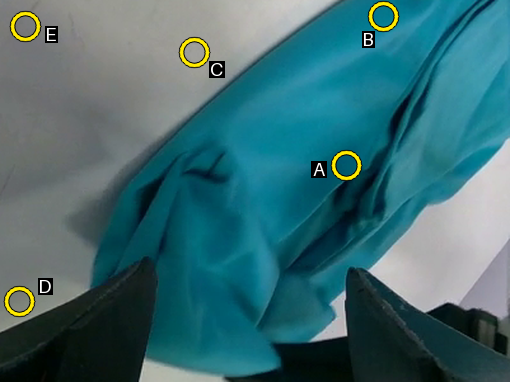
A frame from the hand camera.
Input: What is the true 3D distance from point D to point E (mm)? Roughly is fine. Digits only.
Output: 106
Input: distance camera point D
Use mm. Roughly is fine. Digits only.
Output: 192
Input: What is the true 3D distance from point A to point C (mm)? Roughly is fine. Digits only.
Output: 114
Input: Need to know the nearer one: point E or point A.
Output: point E
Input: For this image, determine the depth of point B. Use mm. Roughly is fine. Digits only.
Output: 219
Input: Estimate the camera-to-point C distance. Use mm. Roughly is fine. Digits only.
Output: 183
